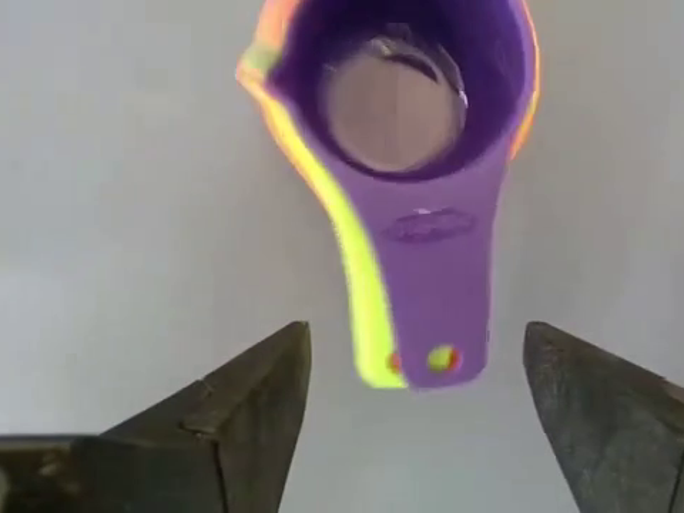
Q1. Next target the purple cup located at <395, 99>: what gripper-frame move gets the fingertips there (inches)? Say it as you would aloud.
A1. Left zero inches; up two inches; forward four inches

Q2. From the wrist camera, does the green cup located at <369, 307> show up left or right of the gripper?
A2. Left

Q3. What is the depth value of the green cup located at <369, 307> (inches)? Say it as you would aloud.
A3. Six inches

